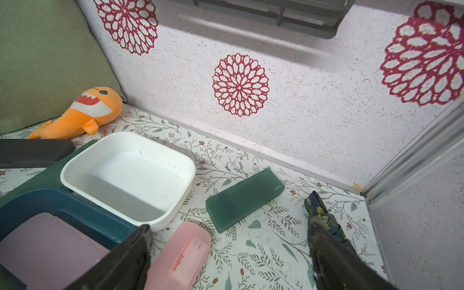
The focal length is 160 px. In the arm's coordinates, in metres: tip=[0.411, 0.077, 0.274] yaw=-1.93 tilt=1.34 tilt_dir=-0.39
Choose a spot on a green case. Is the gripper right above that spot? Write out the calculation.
Green case: at (245, 203)
Where the gripper would land: below the image
Gap right in the image: about 0.065 m
Gap up in the image: about 0.164 m
Image right, in the arm's axes = (cos(yaw), sin(yaw)) = (cos(-1.93), sin(-1.93)) = (-0.352, -0.936)
Image up, in the arm's axes = (-sin(yaw), cos(yaw)) = (0.936, -0.352)
Move = gap right * image right + gap up * image up = 0.065 * (-0.352, -0.936) + 0.164 * (0.936, -0.352) = (0.131, -0.119) m
New position = tip + move = (0.411, 0.077) + (0.131, -0.119) = (0.542, -0.042) m
Distance to move = sqrt(0.131^2 + (-0.119)^2) = 0.177 m
Lined up (within 0.02 m)? 0.177 >= 0.02, so no
